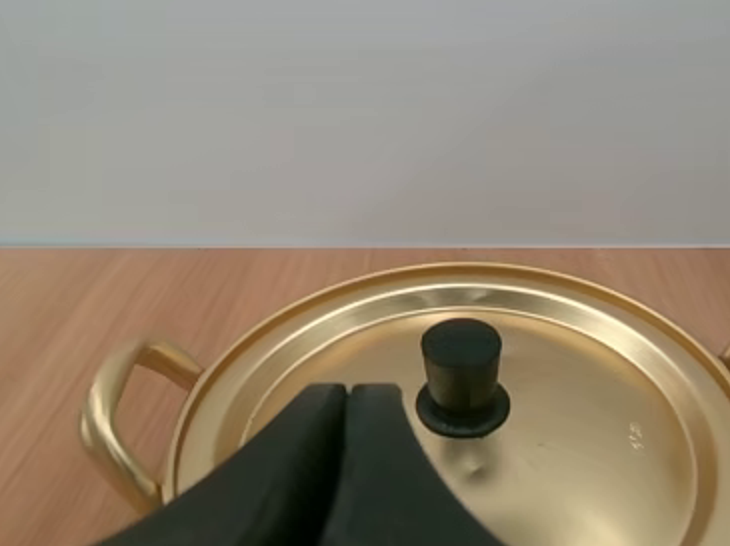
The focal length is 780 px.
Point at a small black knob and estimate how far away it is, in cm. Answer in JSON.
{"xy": [465, 403], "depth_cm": 21.6}
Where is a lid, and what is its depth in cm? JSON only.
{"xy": [625, 471], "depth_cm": 21.2}
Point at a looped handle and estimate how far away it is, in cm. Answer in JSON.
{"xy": [127, 473], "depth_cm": 20.6}
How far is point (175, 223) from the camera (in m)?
0.452
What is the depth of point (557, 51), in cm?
38.9
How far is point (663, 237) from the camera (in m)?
0.444
